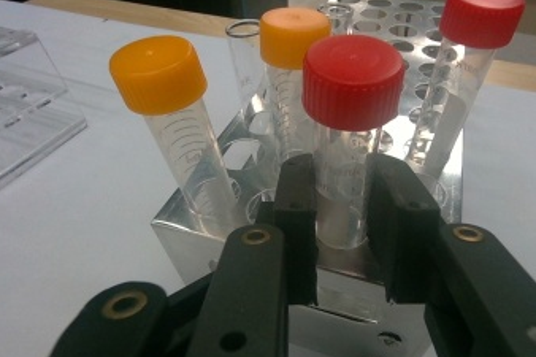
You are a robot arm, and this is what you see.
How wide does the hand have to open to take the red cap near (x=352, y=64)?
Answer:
About 1.7 cm
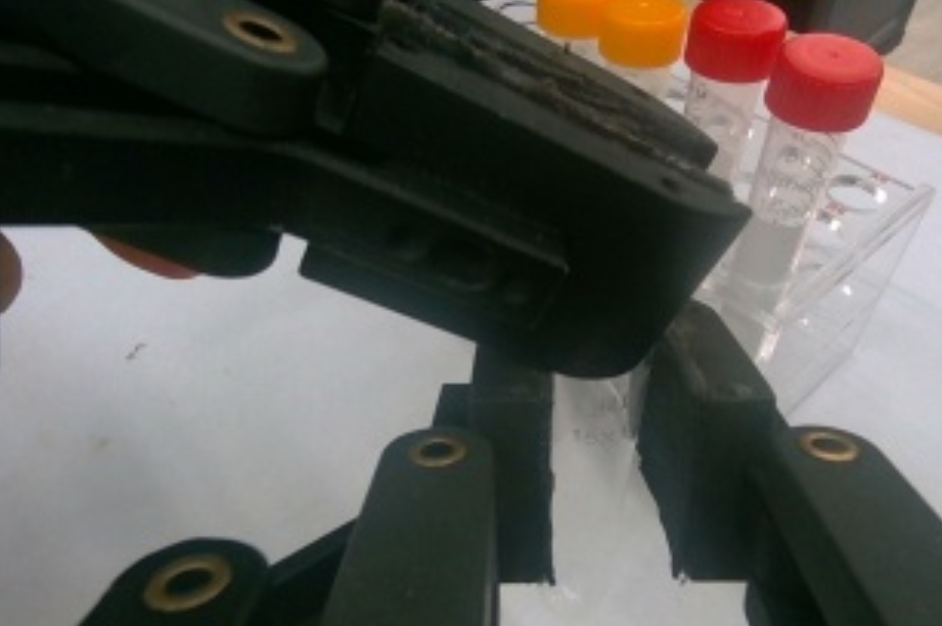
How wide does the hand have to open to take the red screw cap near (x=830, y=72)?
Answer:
About 1.9 cm
